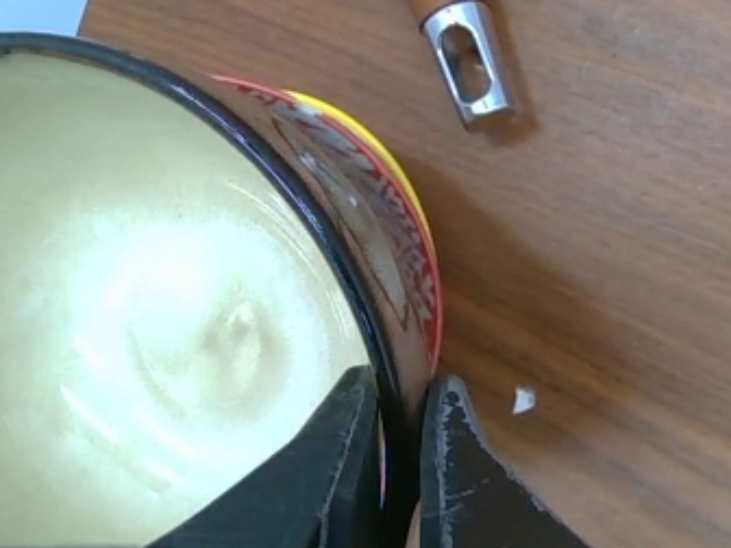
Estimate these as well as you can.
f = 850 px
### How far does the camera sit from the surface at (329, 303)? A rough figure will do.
~18 cm

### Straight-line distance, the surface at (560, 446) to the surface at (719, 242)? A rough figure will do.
~8 cm

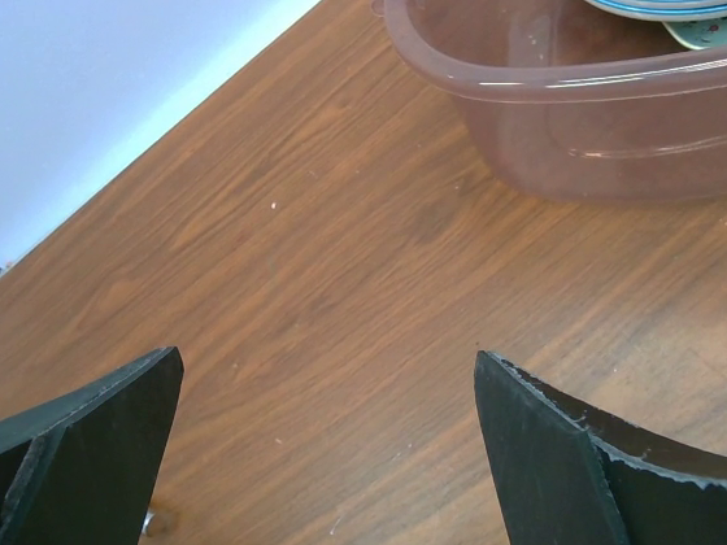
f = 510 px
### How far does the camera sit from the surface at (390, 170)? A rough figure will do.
~44 cm

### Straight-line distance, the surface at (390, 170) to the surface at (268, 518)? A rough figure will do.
~29 cm

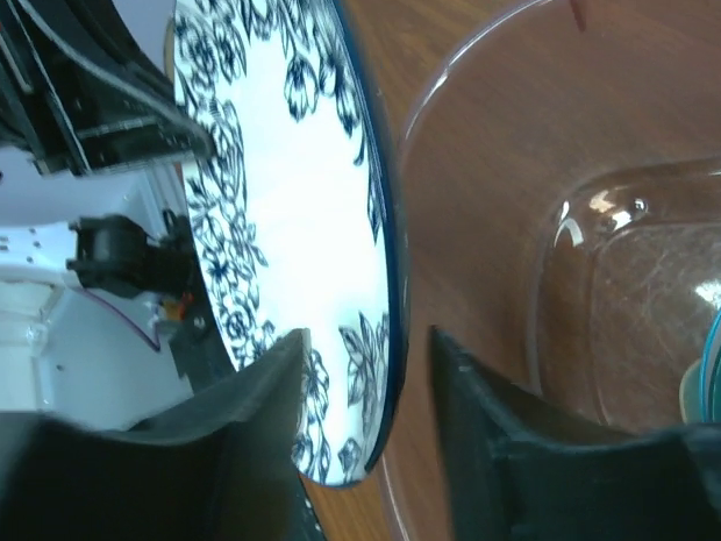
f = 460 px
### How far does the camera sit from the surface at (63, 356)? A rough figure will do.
~84 cm

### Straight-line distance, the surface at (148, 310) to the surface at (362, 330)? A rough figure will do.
~64 cm

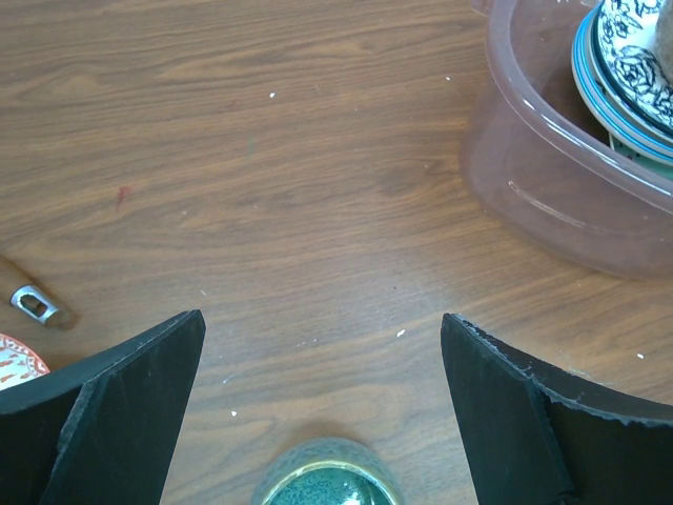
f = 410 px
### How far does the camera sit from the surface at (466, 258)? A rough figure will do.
~38 cm

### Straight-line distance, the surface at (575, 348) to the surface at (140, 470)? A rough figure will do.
~36 cm

